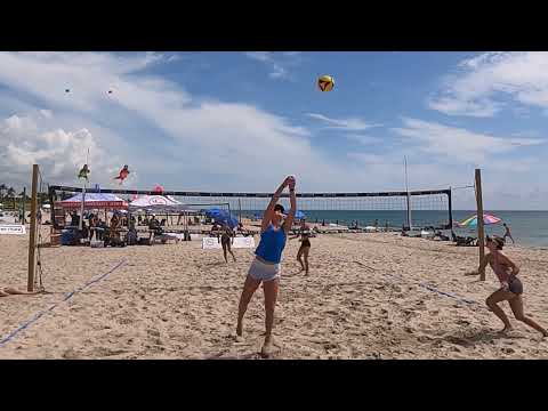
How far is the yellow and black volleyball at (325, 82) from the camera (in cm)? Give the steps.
Endpoints: (317, 83), (334, 83)
True span: about 25.7 cm
Span in pixels = 334 - 317 = 17 px
Focal length: about 400 px
Distance = focal length * true span / span in pixels = 400 * 25.7 / 17 = 604.7 cm
